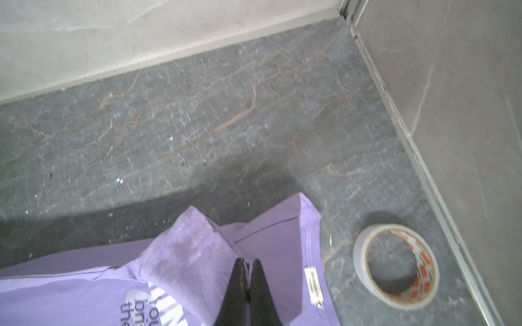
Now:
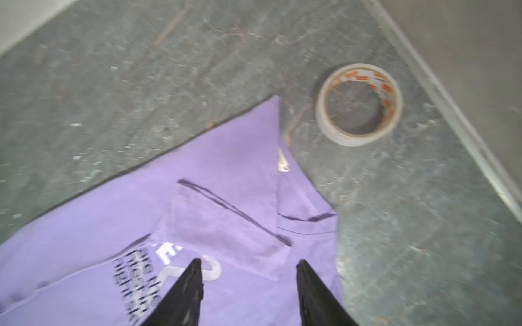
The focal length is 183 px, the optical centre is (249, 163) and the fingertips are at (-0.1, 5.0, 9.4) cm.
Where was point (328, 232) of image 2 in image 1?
out of view
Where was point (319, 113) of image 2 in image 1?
[359, 258]
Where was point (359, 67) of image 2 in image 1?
[403, 230]
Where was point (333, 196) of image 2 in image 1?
out of view
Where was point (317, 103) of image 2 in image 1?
[357, 244]
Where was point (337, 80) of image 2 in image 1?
[381, 233]
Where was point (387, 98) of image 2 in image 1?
[423, 265]
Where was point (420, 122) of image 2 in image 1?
[451, 296]
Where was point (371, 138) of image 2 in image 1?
[405, 306]
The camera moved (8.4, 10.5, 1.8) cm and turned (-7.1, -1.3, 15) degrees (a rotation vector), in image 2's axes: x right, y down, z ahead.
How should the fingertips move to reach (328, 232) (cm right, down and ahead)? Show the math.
Same point in image 1: out of view, so can't triangulate
Estimated depth ≈ 22.7 cm
Right of the camera ≈ 9.8 cm
Down from the camera ≈ 8.1 cm
From the fingertips = (right, down, depth) − fingertips = (9.8, 8.1, 22.7) − (-0.1, 5.0, 9.4) = (9.9, 3.1, 13.3) cm
Between the fingers? no
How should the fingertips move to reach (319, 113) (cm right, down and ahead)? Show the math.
Same point in image 1: (359, 258)
Lens distortion: small, but non-square pixels can throw off triangulation
Estimated depth ≈ 22.6 cm
Right of the camera ≈ 8.7 cm
Down from the camera ≈ -5.7 cm
From the fingertips = (right, down, depth) − fingertips = (8.7, -5.7, 22.6) − (-0.1, 5.0, 9.4) = (8.8, -10.7, 13.2) cm
Between the fingers? no
